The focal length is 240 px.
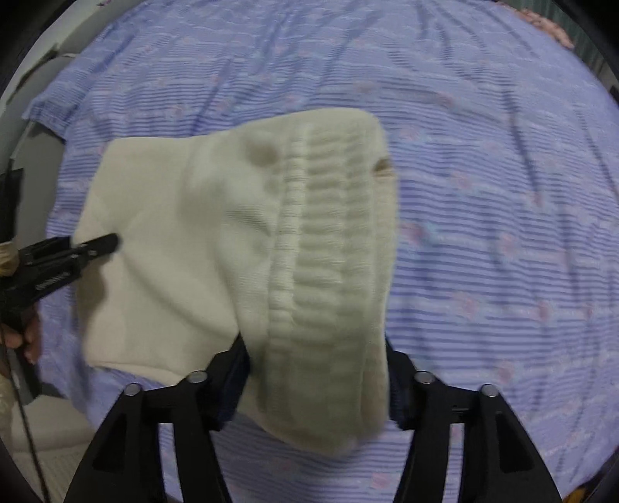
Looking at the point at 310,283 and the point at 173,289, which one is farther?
the point at 173,289

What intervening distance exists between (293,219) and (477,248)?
0.142 meters

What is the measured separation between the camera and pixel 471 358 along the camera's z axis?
135 mm

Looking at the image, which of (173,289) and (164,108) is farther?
(164,108)

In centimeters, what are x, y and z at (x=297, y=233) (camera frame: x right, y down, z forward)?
(-0.7, -1.4, 10.6)

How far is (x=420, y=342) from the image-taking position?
14.8 centimetres

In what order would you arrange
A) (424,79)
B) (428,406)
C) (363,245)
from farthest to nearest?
(424,79) → (363,245) → (428,406)

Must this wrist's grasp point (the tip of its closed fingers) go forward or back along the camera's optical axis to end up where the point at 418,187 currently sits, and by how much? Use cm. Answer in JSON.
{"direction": "forward", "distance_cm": 3.9}

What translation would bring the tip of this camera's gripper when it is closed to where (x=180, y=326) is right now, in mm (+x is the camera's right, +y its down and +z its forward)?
(-97, 7, 21)

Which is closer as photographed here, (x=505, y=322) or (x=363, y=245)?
(x=363, y=245)

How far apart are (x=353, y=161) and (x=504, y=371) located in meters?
0.187

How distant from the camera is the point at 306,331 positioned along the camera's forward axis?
9.3cm

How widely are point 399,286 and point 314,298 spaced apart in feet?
0.295

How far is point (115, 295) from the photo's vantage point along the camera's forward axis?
17.0 cm

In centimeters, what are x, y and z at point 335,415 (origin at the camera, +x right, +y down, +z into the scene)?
(0.9, 6.3, 8.6)

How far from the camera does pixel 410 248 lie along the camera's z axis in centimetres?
16.3

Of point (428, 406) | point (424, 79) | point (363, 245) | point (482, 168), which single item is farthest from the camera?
point (424, 79)

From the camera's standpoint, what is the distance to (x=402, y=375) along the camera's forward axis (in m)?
0.073

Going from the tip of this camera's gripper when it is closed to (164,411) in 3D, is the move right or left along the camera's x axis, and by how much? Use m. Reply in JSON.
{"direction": "left", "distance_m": 0.050}

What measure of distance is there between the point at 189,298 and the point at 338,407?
116 mm

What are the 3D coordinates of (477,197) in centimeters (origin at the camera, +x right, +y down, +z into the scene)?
(13.6, -5.7, 15.8)

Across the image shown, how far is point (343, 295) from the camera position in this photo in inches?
3.61

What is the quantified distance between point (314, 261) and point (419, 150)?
156mm

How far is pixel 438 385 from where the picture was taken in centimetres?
6.3

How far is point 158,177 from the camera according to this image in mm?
182

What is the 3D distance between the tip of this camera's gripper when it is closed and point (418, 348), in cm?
7.6

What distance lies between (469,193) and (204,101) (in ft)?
1.105
